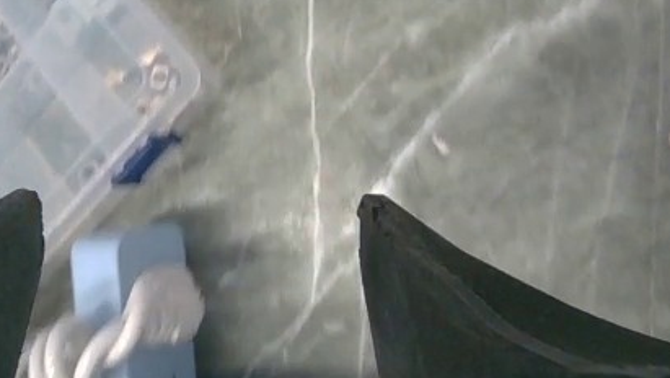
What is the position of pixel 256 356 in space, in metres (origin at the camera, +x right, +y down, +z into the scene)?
(-0.034, 0.070, 0.306)

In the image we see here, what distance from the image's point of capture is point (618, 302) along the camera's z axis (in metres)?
0.265

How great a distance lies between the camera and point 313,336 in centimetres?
29.7

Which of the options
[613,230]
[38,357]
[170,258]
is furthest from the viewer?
[170,258]

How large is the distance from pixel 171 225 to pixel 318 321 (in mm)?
73

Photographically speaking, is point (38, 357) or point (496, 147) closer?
point (38, 357)

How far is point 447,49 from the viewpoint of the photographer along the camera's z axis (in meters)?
0.272

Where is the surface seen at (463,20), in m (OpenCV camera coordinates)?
(0.047, -0.063, 0.269)

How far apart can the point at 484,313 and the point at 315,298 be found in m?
0.212

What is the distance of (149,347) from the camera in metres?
0.268

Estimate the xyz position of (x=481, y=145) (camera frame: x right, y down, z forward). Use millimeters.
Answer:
(53, -17, 272)

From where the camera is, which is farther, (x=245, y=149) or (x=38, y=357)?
(x=245, y=149)

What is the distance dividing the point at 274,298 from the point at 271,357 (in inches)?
0.98

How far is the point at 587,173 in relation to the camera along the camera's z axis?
0.263 m

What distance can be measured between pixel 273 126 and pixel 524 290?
20.6 cm

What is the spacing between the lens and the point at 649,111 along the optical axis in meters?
0.256

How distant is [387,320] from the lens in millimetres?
126

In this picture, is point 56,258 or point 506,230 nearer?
point 506,230

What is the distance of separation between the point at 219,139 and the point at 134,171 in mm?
43

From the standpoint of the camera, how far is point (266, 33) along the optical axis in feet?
0.954

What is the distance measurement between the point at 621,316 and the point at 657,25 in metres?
0.100

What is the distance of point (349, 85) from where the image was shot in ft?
0.929

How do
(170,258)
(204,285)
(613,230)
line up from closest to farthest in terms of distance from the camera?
(613,230) < (170,258) < (204,285)
